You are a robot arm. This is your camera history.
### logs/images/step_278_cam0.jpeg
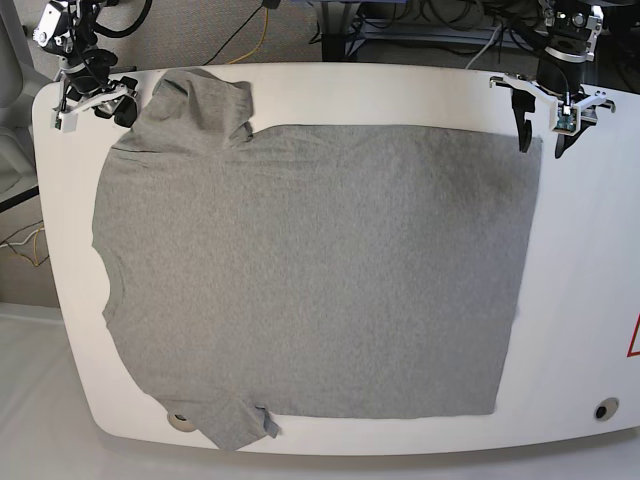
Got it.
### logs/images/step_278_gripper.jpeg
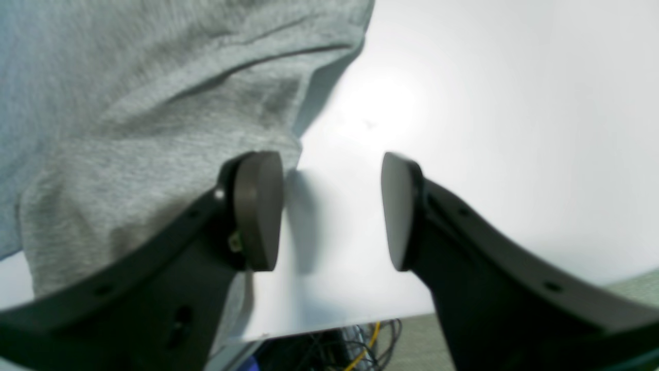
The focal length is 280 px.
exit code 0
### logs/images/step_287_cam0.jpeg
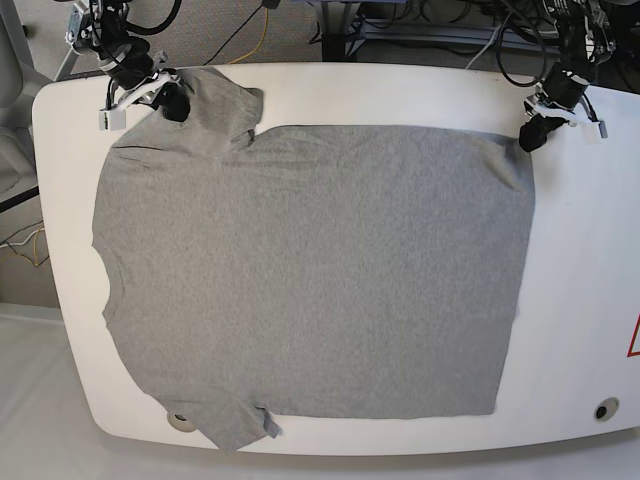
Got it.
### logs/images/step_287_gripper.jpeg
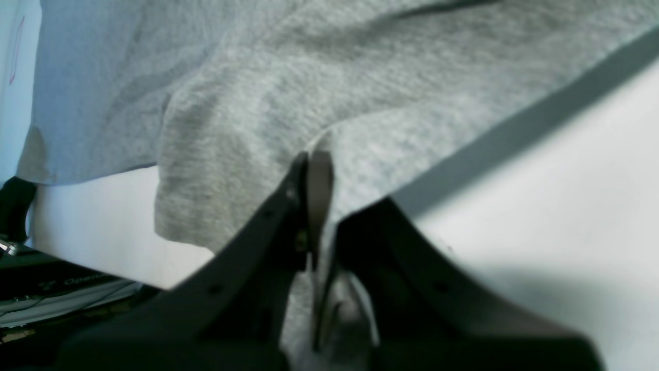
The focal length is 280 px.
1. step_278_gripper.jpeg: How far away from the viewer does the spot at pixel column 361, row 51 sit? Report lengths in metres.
About 0.118 m
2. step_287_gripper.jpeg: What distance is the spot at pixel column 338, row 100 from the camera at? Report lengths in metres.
About 0.127 m
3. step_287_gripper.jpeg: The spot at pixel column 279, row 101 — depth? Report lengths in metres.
About 0.136 m
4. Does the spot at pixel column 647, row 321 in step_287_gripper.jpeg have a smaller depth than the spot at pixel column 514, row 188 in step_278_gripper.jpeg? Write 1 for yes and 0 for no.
1
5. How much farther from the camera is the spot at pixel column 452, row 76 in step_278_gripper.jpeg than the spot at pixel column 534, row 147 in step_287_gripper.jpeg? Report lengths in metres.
0.021 m
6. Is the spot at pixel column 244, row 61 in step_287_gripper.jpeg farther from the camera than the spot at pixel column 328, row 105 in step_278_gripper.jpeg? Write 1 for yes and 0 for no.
1
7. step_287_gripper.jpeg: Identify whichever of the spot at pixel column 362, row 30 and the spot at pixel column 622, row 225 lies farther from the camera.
The spot at pixel column 362, row 30
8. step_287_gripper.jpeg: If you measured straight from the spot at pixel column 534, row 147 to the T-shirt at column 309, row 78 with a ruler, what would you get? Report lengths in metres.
About 0.096 m
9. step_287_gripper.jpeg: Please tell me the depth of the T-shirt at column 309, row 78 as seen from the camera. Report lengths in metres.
About 0.135 m
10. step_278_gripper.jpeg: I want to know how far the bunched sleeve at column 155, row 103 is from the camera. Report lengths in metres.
About 0.146 m
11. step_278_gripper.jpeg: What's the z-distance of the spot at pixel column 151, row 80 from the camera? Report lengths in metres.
About 0.151 m
